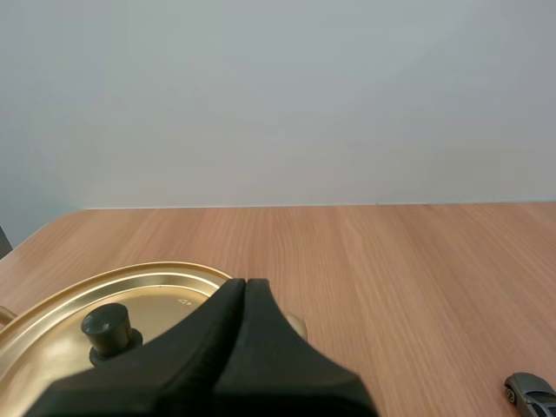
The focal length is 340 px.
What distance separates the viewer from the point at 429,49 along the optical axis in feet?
1.30

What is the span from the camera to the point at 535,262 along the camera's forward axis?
0.36 metres

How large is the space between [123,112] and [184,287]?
0.986 feet

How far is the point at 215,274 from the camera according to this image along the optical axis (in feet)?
0.81

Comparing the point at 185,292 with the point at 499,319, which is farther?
the point at 499,319

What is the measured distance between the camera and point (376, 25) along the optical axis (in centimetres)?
38.6

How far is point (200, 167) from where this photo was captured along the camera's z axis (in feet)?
1.56

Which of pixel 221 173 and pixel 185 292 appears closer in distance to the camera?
pixel 185 292

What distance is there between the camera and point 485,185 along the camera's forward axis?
19.10 inches

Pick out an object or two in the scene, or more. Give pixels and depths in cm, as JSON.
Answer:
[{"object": "dark knob", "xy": [108, 328], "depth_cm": 16.8}, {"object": "car", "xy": [532, 398], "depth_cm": 21.6}]

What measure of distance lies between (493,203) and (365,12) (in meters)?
0.32

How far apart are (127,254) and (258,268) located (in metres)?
0.16

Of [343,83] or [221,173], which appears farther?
[221,173]

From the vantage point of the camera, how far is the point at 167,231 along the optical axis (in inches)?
17.58

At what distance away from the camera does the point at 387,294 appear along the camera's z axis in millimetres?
329

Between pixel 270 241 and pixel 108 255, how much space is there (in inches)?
7.68

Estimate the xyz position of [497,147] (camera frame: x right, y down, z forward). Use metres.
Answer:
(0.291, -0.083, 0.456)

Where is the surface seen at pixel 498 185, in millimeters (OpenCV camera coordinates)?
(310, -32, 485)
